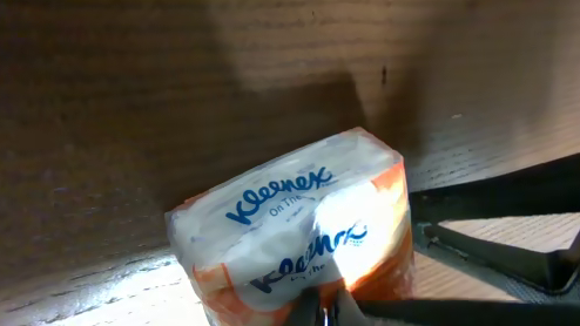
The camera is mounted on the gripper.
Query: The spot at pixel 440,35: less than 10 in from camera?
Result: yes
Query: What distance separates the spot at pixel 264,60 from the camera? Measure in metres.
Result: Around 0.088 m.
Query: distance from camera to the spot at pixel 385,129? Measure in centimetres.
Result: I'd say 11.3 cm.
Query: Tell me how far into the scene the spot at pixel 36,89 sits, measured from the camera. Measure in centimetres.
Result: The depth is 7.0 cm.
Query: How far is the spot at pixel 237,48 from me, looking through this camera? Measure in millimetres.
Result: It's about 84 mm away.
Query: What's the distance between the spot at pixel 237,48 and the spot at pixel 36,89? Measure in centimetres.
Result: About 3.7 cm.
